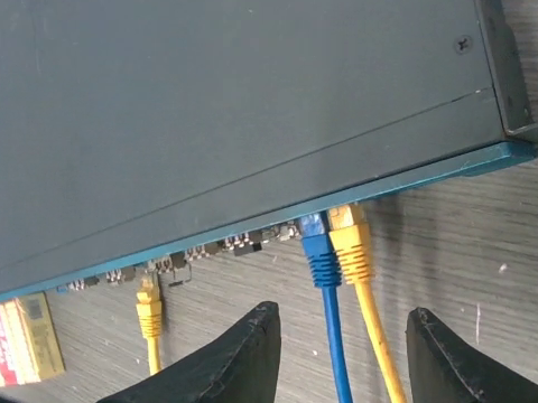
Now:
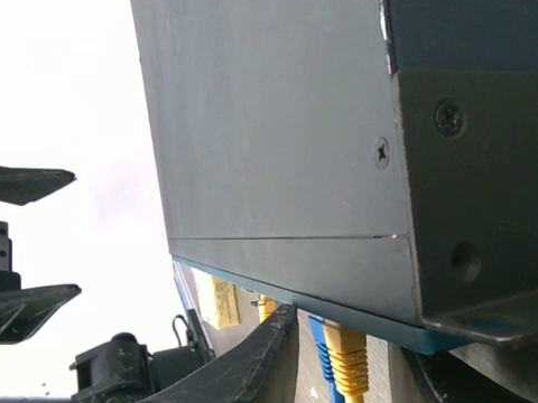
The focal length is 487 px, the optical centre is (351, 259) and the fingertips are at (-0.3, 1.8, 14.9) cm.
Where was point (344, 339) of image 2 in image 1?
[360, 230]
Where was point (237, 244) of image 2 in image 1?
[196, 201]
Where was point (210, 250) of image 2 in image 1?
[116, 237]
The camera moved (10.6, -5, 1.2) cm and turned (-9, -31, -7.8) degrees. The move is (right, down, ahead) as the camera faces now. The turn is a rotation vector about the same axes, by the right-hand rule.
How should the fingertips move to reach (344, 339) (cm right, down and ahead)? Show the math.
In image 1: (360, 230)
Lens distortion: small
Without the rotation = (360, 230) rotated by (9, 31, 7.8) degrees = (671, 160)
Shift in x = 671 - 344 = 327 px
Pixels from centre = 671 - 351 = 320 px
Depth = (focal length * move right - pixels from centre * move ahead) / shift = (487 * 10.6 - 320 * 1.2) / 327 = (5162.2 - 384) / 327 = 4778.2 / 327 = 14.6 cm
Right of the camera = (x - centre x) * depth / focal length = (344 - 351) * 14.6 / 487 = -0.2 cm
Down from the camera = (y - centre y) * depth / focal length = (339 - 259) * 14.6 / 487 = 2.4 cm
Offset = (right, down, depth) - fingertips = (-0.2, 2.4, 14.6) - (-0.3, 1.8, 14.9) = (0.1, 0.6, -0.3) cm
Is that point where the fingertips would close? yes
